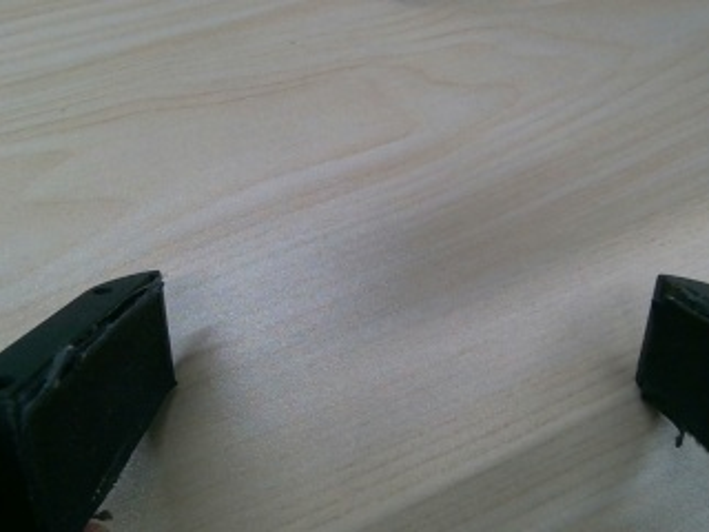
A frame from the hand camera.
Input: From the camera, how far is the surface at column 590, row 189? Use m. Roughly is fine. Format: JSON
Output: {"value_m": 0.12}
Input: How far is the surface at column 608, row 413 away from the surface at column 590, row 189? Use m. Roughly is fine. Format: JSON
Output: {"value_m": 0.05}
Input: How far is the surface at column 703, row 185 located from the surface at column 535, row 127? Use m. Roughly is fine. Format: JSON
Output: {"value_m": 0.04}
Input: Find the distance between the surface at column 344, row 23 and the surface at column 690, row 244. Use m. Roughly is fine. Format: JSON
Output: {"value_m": 0.11}
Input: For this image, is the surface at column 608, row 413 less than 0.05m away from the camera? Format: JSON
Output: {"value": false}
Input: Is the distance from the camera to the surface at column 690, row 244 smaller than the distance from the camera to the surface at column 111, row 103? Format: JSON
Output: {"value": true}
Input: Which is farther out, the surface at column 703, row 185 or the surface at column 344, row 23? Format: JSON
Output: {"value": "surface at column 344, row 23"}
